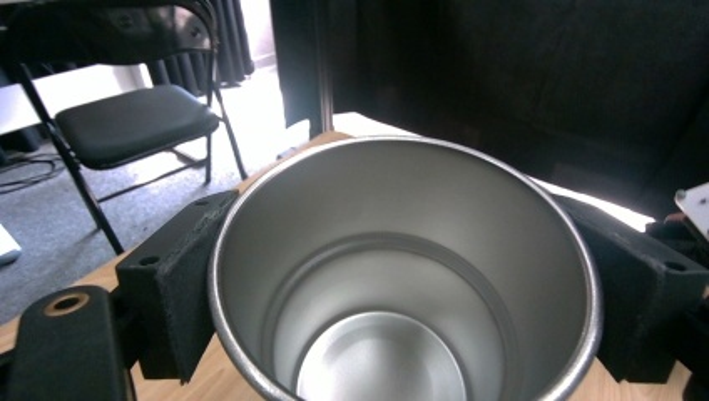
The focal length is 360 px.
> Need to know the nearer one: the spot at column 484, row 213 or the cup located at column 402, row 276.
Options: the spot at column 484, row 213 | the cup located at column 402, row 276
the spot at column 484, row 213
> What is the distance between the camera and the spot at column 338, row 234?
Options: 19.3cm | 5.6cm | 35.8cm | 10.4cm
10.4cm
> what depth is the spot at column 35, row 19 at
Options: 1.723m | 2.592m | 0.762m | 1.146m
0.762m
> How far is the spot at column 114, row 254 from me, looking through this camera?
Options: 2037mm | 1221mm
1221mm
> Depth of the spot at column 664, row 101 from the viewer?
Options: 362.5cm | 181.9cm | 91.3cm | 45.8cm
91.3cm
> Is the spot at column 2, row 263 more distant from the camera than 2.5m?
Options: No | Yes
No
